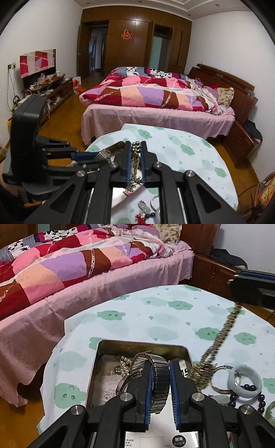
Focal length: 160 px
<question>Checking: how far is the metal watch near (159, 380) from my camera right now?
[A] 39 mm
[B] 186 mm
[C] 65 mm
[D] 110 mm</question>
<answer>[D] 110 mm</answer>
<question>Quick one: depth of the patchwork quilt near (66, 266)?
[A] 752 mm
[B] 259 mm
[C] 442 mm
[D] 152 mm</question>
<answer>[A] 752 mm</answer>
<question>Say which is nearer to the lens: the round table near (178, 313) or the open metal tin near (105, 353).
[A] the open metal tin
[B] the round table</question>
<answer>[A] the open metal tin</answer>
<question>For this photo, is the spot at (94, 252) or the spot at (107, 234) closer to the camera?
[A] the spot at (94, 252)
[B] the spot at (107, 234)</question>
<answer>[A] the spot at (94, 252)</answer>
<question>So is the spot at (80, 442) further from the camera than 100 mm, would you say?
[A] No
[B] Yes</question>
<answer>[A] No</answer>
<question>Can you tell if the spot at (125, 282) is more than 600 mm away from the camera?
[A] No
[B] Yes</question>
<answer>[B] Yes</answer>
<question>How far from the camera would you say the spot at (251, 263) is?
[A] 1377 mm
[B] 675 mm</question>
<answer>[A] 1377 mm</answer>
<question>What's nearer the camera in this picture, the spot at (146, 345) or the spot at (190, 245)?
[A] the spot at (190, 245)
[B] the spot at (146, 345)</question>
<answer>[B] the spot at (146, 345)</answer>
